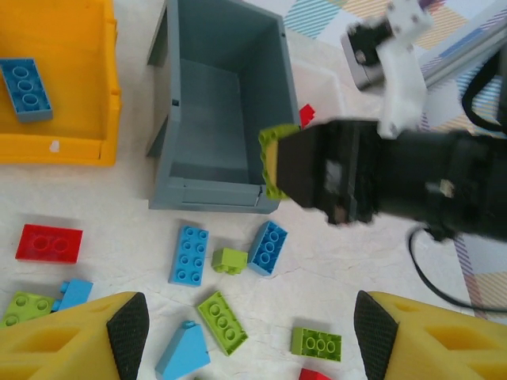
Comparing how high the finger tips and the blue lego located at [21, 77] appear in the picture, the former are lower.
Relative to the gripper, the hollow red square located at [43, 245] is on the left.
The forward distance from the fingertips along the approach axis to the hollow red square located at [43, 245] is 16.3 centimeters.
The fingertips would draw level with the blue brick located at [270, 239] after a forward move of 26.3 centimeters.
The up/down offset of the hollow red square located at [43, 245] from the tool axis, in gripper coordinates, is 9.5 centimeters down.
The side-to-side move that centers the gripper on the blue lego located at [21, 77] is 23.1 centimeters to the left.
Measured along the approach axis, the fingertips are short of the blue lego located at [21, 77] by 26.4 centimeters.
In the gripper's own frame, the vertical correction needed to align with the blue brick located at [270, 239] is 15.8 centimeters down.
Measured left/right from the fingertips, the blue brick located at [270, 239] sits 2.7 centimeters to the right.
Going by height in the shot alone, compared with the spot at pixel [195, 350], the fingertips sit higher.
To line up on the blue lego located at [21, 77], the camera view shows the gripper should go up.
